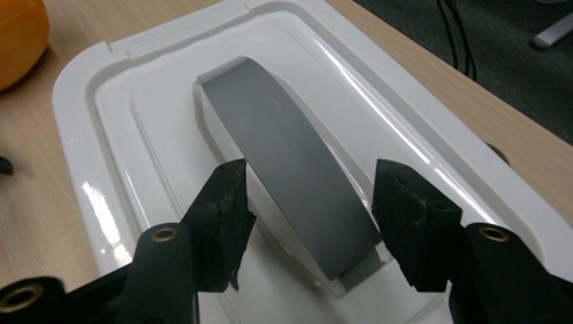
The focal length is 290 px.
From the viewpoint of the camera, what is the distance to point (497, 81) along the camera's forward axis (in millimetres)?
1193

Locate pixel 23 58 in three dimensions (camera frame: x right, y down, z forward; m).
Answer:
(-0.274, -0.108, 0.305)

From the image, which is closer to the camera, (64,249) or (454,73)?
(64,249)

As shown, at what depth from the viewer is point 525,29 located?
4.403 feet

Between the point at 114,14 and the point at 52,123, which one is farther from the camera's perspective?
the point at 114,14

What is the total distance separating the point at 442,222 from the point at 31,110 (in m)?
0.395

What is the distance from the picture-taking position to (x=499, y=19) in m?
1.372

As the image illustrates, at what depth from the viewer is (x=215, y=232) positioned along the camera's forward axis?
0.068 meters

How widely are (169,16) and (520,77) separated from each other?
1400mm

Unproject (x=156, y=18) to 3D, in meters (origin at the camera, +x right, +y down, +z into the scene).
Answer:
(-0.168, -0.186, 0.378)

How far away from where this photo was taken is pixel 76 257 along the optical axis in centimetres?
24.1

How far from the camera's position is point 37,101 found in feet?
1.029

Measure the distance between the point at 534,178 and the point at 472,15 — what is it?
1.469 metres

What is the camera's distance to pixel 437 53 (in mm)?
1265

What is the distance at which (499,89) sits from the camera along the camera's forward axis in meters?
1.174

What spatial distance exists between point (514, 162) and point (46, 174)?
450 mm

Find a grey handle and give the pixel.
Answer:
(291,162)

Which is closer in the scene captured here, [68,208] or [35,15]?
[68,208]
